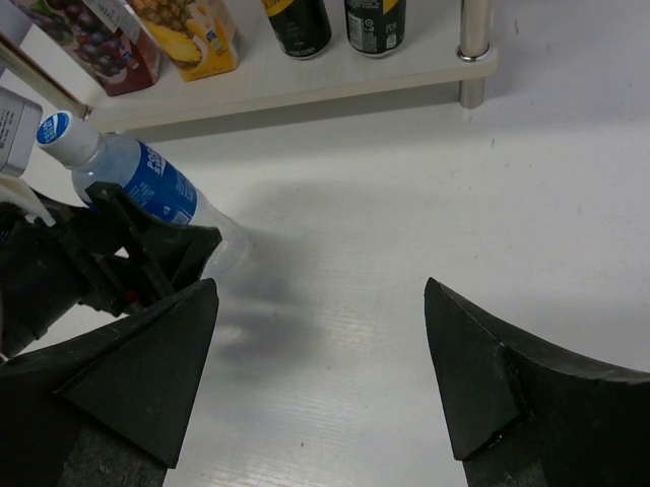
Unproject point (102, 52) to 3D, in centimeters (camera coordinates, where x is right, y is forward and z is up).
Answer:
(-24.7, 42.2, 20.2)

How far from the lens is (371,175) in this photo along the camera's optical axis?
0.42 m

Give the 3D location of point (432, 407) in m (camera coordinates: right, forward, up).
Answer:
(0.078, 0.315, -0.132)

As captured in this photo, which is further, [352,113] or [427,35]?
[352,113]

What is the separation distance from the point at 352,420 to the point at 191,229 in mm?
200

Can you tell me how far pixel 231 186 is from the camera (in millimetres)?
462

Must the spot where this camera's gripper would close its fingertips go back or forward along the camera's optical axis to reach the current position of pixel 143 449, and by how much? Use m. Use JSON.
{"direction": "back", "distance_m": 0.055}

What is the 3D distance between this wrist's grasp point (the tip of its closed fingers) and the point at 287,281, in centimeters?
24.8

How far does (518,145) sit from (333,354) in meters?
0.27

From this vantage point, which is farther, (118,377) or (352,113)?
(352,113)

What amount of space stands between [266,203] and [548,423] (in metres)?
0.40

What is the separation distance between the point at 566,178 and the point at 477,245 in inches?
4.03

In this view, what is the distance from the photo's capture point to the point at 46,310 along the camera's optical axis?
233 millimetres

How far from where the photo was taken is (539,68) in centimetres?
41.5

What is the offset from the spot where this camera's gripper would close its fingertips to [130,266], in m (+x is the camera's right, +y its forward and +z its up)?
(-0.121, 0.099, 0.003)

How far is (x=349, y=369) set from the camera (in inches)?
13.55

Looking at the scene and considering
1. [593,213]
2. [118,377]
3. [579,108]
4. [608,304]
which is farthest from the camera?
[579,108]

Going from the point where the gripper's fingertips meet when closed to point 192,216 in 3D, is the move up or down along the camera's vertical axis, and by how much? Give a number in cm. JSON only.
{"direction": "up", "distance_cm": 3.9}

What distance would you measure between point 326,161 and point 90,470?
15.28 inches

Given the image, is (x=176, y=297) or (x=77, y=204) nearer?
(x=176, y=297)

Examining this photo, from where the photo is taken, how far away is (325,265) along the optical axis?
0.39 m

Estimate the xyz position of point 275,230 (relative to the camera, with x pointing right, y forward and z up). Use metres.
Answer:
(-0.060, 0.421, 0.011)

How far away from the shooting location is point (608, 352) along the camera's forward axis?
0.977 feet

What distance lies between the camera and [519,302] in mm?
329

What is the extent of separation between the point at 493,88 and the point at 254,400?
15.42 inches

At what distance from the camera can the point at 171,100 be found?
0.45 meters

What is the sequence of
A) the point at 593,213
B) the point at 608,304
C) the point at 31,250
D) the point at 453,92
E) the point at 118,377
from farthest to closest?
the point at 453,92
the point at 593,213
the point at 608,304
the point at 31,250
the point at 118,377
